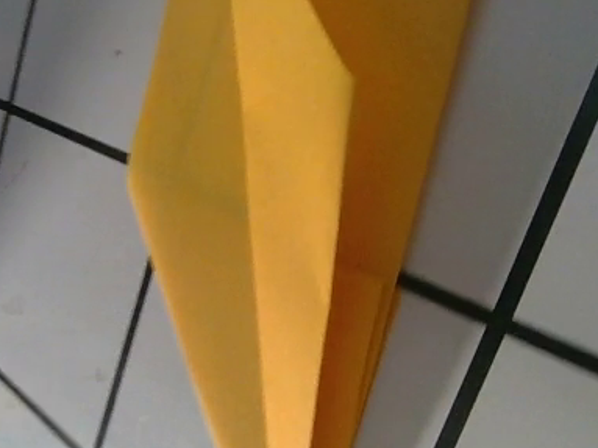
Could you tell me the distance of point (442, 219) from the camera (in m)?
0.138

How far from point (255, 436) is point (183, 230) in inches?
2.45

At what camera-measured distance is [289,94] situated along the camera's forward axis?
6.17 inches

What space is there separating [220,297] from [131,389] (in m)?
0.048

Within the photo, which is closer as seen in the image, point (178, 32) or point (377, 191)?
point (377, 191)

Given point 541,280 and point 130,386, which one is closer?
point 541,280

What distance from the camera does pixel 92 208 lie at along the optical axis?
203 mm

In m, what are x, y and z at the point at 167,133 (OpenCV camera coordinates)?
(-0.040, -0.027, 0.186)

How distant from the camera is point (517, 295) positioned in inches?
5.07

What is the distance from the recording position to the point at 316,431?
5.86 inches

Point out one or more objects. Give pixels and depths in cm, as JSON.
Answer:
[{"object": "paper plane", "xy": [297, 183], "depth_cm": 15.3}]

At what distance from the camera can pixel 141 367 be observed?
186mm

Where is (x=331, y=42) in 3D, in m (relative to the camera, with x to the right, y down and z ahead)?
(0.007, -0.043, 0.152)

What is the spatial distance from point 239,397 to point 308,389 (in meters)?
0.023

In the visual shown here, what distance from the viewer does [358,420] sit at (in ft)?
0.474

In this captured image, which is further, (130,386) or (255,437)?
(130,386)

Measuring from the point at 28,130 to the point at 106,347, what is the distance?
0.302 feet

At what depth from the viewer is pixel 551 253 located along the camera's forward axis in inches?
4.96
